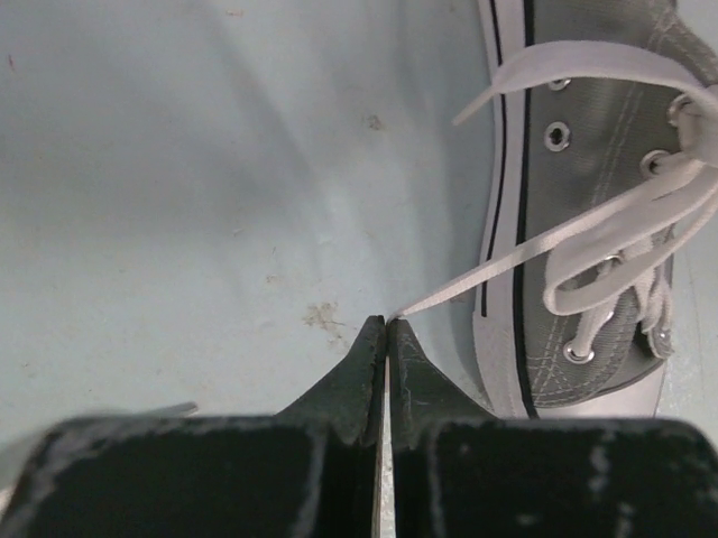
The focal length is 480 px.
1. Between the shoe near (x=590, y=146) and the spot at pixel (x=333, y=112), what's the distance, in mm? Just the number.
81
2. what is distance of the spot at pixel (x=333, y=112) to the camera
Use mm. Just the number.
159
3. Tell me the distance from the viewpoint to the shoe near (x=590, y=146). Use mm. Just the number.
134
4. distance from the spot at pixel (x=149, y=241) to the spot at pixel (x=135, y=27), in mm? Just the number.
61
